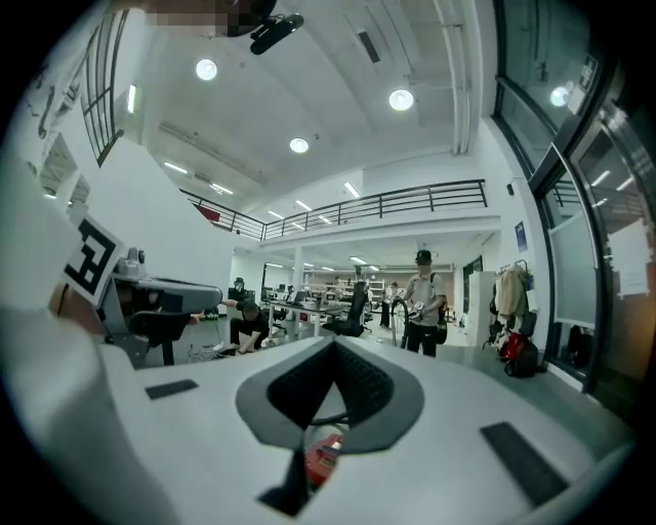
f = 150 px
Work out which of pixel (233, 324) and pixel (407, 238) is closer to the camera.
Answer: pixel (233, 324)
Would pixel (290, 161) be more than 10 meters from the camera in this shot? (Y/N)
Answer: N.
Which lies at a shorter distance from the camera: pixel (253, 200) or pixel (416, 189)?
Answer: pixel (416, 189)
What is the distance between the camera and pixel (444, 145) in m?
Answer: 3.26
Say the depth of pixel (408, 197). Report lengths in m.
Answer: 3.76
